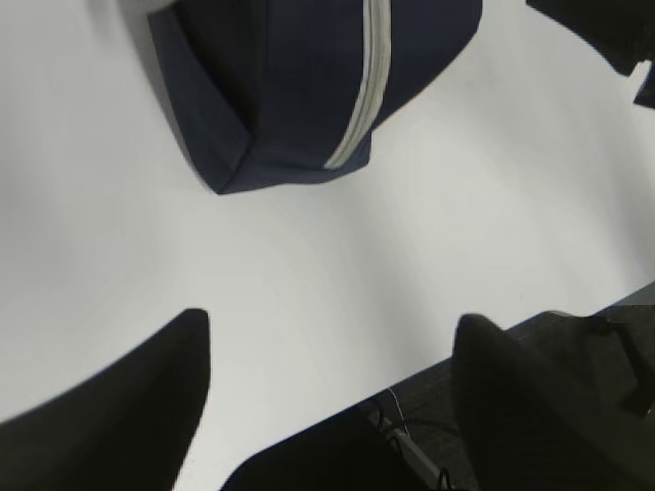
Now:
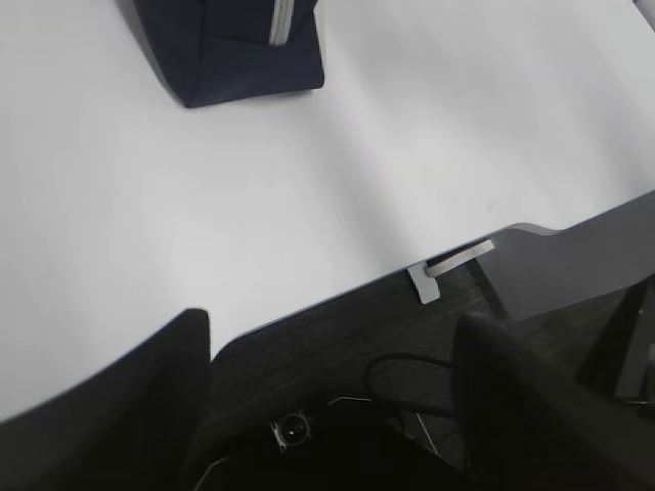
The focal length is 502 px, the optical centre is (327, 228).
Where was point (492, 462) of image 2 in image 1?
on the gripper
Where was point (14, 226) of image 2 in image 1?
[24, 358]
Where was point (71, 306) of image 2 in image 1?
hidden
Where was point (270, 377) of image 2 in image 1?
hidden
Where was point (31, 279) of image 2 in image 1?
hidden
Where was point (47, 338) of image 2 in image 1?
hidden
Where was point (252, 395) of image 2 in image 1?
hidden
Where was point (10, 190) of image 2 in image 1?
[17, 317]
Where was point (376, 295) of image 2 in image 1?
hidden
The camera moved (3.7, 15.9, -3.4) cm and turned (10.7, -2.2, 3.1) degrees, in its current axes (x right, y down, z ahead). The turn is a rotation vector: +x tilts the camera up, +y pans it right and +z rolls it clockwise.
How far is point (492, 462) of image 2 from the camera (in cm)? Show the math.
Match in image 1: it moves with the camera, so can't triangulate
Depth ≈ 10.2 cm
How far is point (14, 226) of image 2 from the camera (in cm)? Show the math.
Match in image 1: (24, 358)
Lens distortion: small
Without the rotation = (24, 358) rotated by (-10.7, 2.2, -3.1) degrees = (40, 477)
Parallax in y = 477 - 226 = 251 px
Pixels from centre = 477 - 228 = 249 px
Depth = (focal length × move down - pixels from centre × move ahead) / parallax = (502 × 15.9 - 249 × (-3.4)) / 251 = (7981.8 - (-846.6)) / 251 = 8828.4 / 251 = 35.2 cm
